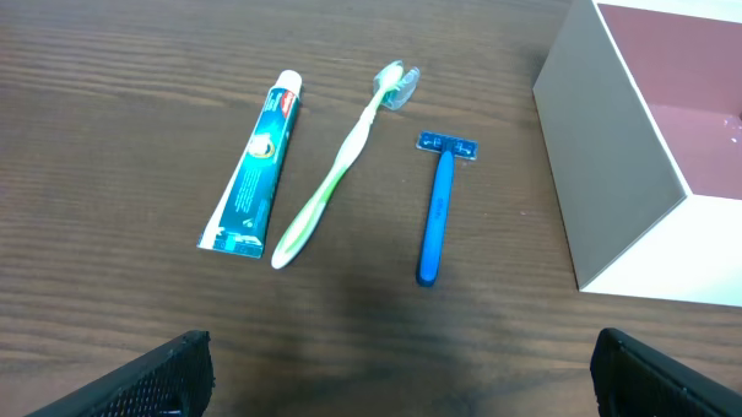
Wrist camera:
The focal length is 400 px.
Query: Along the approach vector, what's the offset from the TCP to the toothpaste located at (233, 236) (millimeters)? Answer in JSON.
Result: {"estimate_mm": 119}
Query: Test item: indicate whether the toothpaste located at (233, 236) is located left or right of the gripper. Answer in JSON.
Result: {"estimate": "left"}
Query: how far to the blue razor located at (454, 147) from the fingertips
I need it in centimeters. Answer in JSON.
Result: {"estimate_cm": 20.5}
